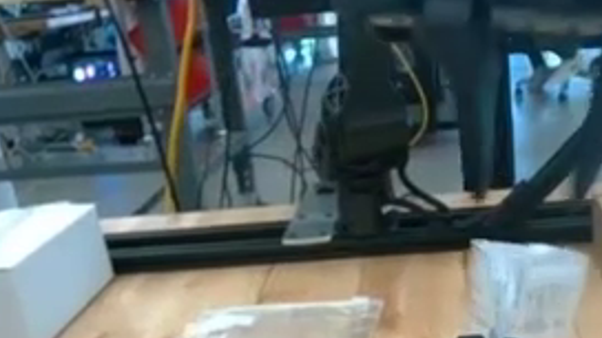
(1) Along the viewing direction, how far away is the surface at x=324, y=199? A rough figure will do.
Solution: About 84 cm from the camera.
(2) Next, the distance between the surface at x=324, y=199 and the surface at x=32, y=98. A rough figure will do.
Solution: 184 cm
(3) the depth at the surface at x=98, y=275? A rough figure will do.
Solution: Approximately 74 cm.
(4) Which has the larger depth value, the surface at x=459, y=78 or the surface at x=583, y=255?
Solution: That's the surface at x=583, y=255.
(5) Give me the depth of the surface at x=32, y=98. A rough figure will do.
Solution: It's 245 cm away.
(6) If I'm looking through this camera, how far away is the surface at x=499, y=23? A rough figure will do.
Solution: I'd estimate 30 cm.
